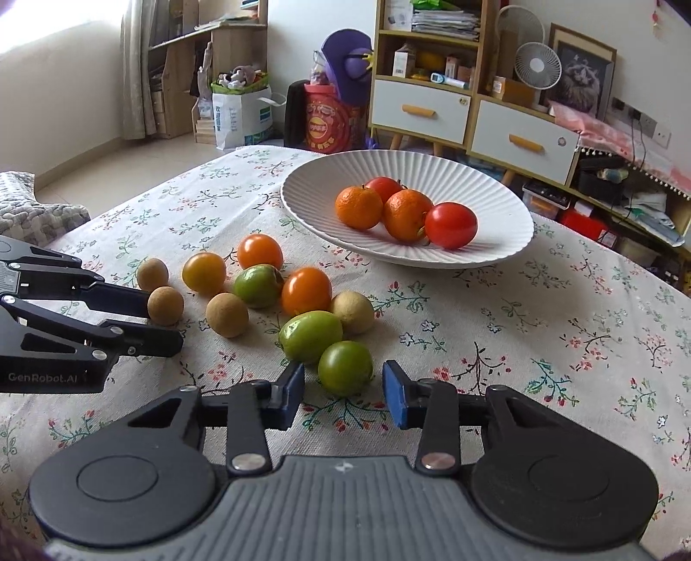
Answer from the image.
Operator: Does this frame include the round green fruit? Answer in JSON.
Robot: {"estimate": true}
